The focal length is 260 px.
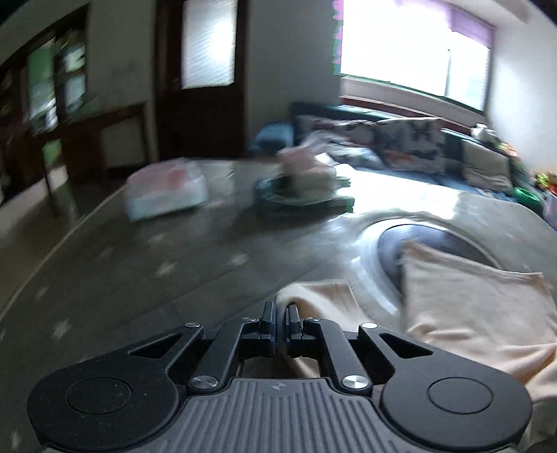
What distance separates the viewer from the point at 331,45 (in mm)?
1608

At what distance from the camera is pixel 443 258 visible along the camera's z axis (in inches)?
12.60

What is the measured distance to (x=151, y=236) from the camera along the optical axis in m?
0.329

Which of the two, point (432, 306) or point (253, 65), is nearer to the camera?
point (432, 306)

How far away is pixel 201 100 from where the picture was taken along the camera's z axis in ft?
6.735

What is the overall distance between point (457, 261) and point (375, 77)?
9.233ft

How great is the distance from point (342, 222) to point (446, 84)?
320.9cm

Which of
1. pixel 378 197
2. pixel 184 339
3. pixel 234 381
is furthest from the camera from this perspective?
pixel 378 197

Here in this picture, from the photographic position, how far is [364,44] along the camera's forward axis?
2.051 m

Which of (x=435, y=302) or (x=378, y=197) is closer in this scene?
(x=435, y=302)

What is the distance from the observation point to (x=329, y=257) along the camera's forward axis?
0.313 metres

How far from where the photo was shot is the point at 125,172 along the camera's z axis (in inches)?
86.15

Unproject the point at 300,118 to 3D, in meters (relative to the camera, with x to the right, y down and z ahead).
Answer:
(0.154, -0.957, 1.786)

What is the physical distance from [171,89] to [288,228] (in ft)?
8.027

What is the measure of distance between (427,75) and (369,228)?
3.057 m

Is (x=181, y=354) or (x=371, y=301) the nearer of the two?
(x=181, y=354)

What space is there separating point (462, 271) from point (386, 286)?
0.453 ft

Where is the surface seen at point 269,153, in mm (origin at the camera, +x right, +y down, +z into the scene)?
(-53, -482, 1311)

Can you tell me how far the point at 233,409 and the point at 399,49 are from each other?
3.256m

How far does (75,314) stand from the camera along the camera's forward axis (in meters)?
0.207

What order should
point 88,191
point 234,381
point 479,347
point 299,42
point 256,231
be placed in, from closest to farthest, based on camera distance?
1. point 234,381
2. point 479,347
3. point 256,231
4. point 299,42
5. point 88,191

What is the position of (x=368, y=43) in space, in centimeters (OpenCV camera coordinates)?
(96.0, -217.9, 204.3)

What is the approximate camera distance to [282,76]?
177.3cm
